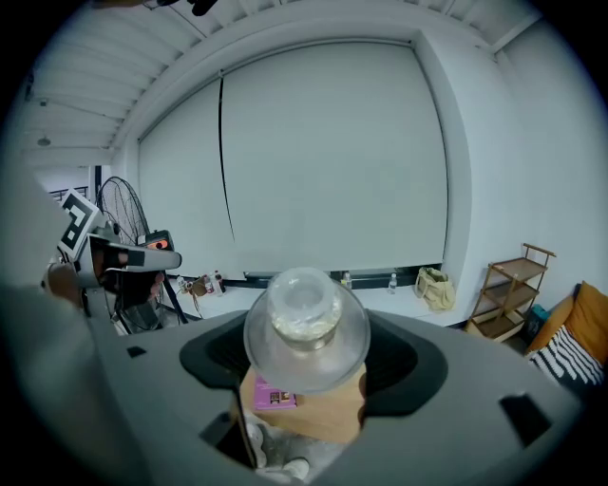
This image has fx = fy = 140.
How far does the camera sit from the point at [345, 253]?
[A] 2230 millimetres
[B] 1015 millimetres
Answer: B
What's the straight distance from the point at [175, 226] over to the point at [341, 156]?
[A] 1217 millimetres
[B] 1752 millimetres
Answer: B
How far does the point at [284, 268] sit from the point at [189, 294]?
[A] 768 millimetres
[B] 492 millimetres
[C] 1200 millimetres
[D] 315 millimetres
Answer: C
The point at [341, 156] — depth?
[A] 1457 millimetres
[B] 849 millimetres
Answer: B
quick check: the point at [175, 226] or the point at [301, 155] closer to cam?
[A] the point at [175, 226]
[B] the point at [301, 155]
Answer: B
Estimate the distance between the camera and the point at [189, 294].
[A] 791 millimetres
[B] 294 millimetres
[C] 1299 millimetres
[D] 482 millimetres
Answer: C
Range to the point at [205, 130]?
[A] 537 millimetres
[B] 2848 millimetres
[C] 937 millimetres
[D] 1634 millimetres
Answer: C
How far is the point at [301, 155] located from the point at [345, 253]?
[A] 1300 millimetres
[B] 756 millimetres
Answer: B
